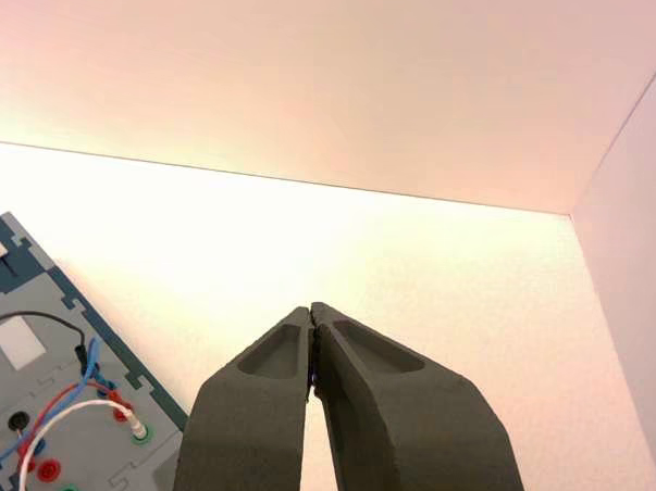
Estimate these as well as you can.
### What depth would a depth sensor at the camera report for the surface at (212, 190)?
Roughly 52.4 centimeters

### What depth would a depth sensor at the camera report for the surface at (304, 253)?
Roughly 48.0 centimeters

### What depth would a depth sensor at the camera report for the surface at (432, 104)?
Roughly 47.7 centimeters

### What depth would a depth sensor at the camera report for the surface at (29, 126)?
Roughly 52.5 centimeters

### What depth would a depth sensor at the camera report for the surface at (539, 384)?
Roughly 41.5 centimeters

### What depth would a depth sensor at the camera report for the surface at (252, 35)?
Roughly 43.2 centimeters

